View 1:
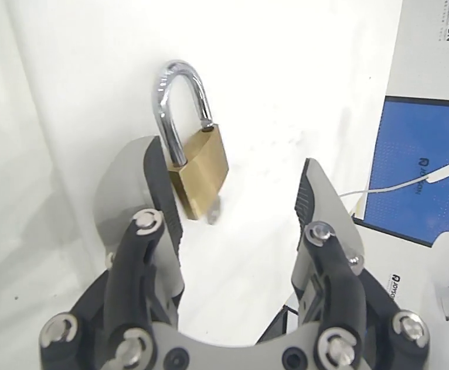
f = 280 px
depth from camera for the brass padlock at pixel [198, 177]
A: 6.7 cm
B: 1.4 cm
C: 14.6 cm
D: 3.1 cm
C
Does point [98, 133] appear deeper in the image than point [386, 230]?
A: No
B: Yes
A
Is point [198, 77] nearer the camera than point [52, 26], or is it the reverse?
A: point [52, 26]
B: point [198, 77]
A
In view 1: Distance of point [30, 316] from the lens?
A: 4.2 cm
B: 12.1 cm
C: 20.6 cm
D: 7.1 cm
B
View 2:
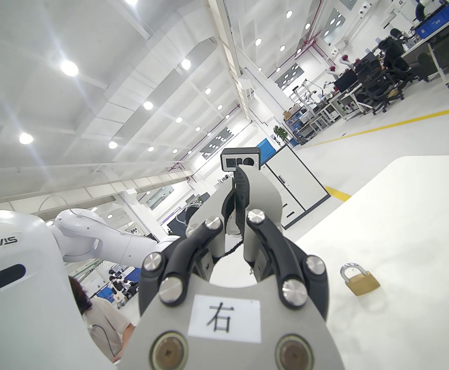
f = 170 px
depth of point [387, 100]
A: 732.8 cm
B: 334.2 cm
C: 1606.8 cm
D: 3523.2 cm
B
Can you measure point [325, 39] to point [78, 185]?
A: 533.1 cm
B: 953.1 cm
B
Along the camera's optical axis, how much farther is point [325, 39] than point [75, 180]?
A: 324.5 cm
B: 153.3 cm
B
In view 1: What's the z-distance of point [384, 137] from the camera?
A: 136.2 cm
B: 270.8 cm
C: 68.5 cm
B
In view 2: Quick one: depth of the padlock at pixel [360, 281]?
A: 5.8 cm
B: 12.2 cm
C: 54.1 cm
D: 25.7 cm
D
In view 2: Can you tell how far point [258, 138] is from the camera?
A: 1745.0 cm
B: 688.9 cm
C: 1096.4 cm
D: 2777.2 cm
B
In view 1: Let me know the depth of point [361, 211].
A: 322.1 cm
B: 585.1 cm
A
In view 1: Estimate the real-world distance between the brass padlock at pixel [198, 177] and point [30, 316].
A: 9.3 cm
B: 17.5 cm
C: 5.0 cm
A
